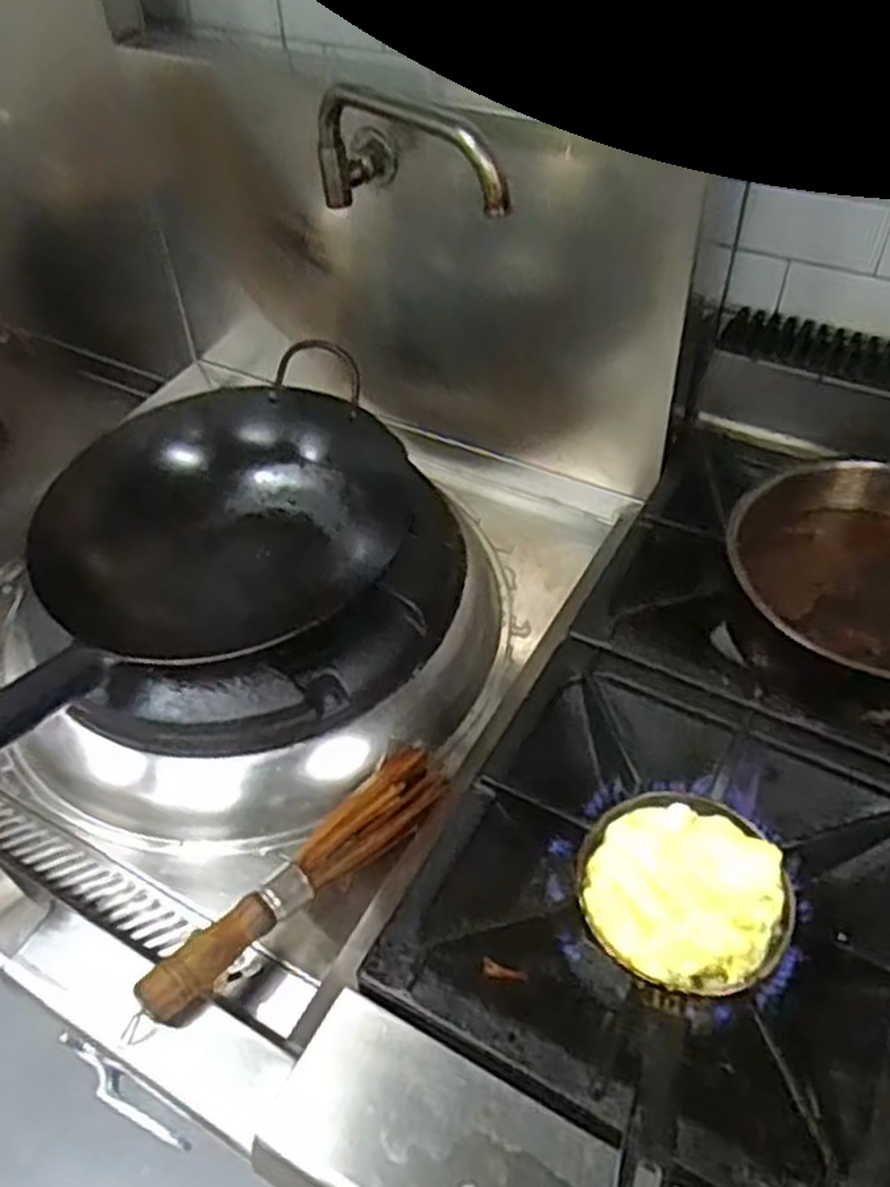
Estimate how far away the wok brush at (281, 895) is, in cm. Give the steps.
Edges: (123, 1040), (436, 760)
True size parallel to the image plane: about 30.4 cm
Size in pixels = sqrt((436 - 123)^2 + (1040 - 760)^2) = 420 px
Focal length: about 910 px
Depth = focal length * true size / size in pixels = 910 * 30.4 / 420 = 65.9 cm
